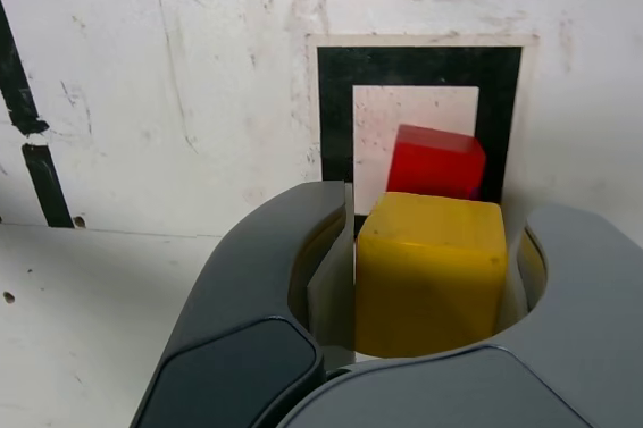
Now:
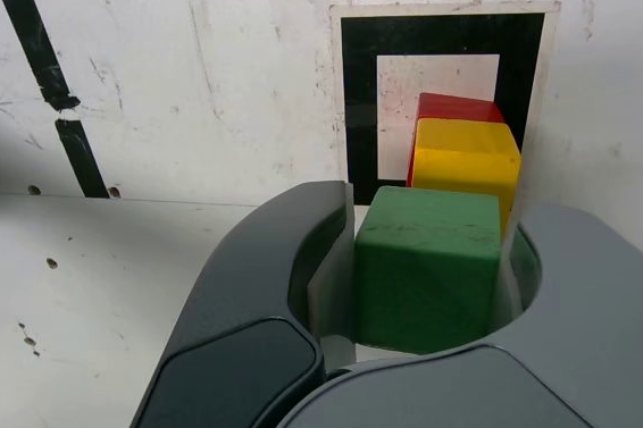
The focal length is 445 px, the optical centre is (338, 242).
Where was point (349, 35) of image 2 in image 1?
[325, 64]
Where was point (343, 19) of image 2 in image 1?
[319, 48]
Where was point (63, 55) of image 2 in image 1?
[33, 78]
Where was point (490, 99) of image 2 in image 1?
[470, 133]
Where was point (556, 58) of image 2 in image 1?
[535, 92]
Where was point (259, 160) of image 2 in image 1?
[231, 191]
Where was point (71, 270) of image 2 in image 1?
[28, 305]
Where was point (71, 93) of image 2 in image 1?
[39, 117]
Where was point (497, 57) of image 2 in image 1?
[475, 90]
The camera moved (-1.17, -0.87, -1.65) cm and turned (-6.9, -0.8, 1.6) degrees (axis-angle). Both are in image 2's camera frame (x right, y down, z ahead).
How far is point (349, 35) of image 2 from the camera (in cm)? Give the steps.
Same point in image 1: (325, 64)
Lens distortion: small
Without the rotation = (325, 64) rotated by (6.9, 0.8, -1.6) degrees = (325, -1)
Parallax in y = -1 − 35 = -36 px
Pixels from centre = -1 − 242 = -243 px
Depth = (focal length × move down − pixels from centre × move ahead) / parallax = (445 × (-0.87) − (-243) × (-1.65)) / (-36) = (-387.15 − 400.95) / (-36) = -788.1 / (-36) = 21.9 cm
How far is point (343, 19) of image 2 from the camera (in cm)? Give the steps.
Same point in image 1: (319, 48)
Lens distortion: small
Without the rotation = (319, 48) rotated by (6.9, 0.8, -1.6) degrees = (318, -19)
Parallax in y = -19 − 19 = -38 px
Pixels from centre = -19 − 242 = -261 px
Depth = (focal length × move down − pixels from centre × move ahead) / parallax = (445 × (-0.87) − (-261) × (-1.65)) / (-38) = (-387.15 − 430.65) / (-38) = -817.8 / (-38) = 21.5 cm
